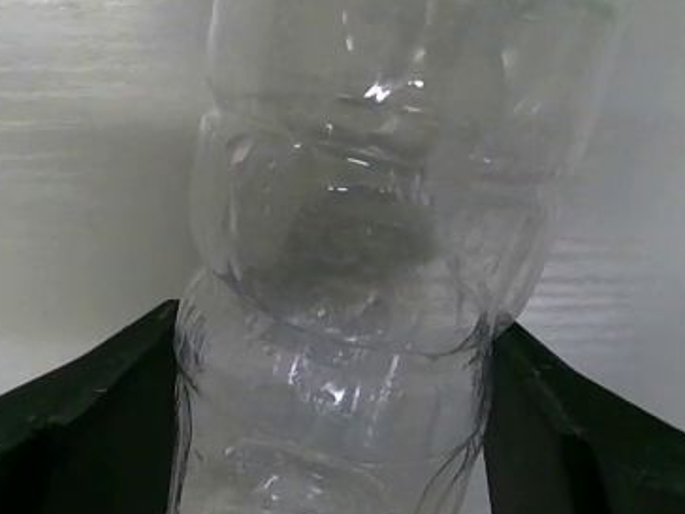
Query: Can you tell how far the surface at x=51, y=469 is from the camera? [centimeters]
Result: That's 8.0 centimeters.
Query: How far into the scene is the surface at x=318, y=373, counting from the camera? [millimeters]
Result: About 145 millimeters from the camera.
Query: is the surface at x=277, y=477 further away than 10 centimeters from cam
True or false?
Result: true
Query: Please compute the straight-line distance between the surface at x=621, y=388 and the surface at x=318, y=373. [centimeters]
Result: I get 8.9 centimeters.
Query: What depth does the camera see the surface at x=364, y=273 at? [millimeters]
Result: 148 millimeters or so.
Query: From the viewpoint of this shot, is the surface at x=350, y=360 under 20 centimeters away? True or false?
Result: true
